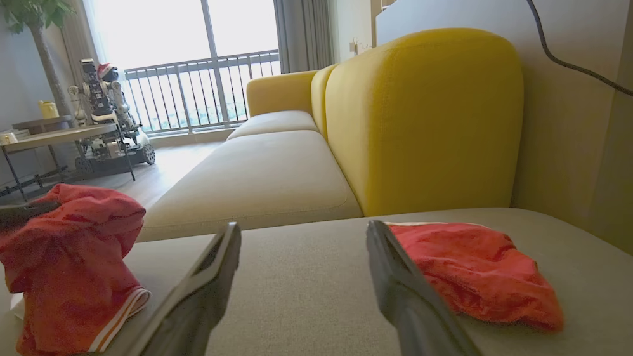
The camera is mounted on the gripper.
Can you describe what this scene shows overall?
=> A gripper's two dark fingers reach over a long sofa in a bright room, with crumpled fabric items on either side. Past the sofa, a large window looks onto a railing, and a robot on wheels stands near a small table and a plant.
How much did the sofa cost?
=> Can't tell from the photo
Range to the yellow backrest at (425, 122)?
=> approximately 0.63m
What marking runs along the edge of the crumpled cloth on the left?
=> White stripes
